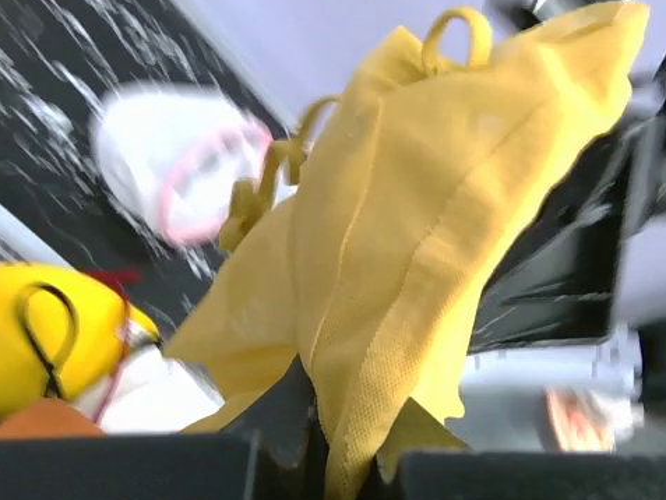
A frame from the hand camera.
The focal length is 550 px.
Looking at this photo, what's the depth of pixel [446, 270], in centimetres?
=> 8.7 centimetres.
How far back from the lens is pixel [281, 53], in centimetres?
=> 79.7 centimetres.
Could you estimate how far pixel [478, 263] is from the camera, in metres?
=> 0.088 metres.
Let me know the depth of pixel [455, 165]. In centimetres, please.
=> 9.4 centimetres.
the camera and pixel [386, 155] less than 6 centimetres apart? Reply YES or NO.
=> NO.
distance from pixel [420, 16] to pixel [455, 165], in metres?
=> 0.658 metres.
